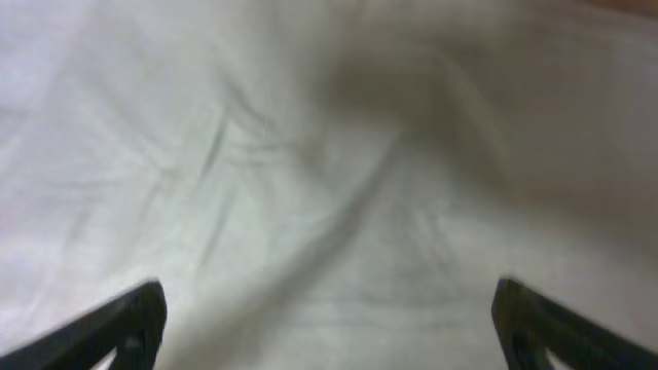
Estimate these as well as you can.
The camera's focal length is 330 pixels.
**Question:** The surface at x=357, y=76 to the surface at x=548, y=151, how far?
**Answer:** 0.087m

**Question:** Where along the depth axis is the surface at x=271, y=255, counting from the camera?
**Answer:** 0.163m

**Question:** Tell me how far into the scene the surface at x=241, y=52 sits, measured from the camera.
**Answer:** 0.161m

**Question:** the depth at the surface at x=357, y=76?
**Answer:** 0.151m

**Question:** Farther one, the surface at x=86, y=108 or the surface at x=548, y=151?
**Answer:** the surface at x=86, y=108

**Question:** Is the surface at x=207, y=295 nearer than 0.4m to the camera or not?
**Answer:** yes

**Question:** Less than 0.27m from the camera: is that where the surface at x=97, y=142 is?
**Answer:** yes

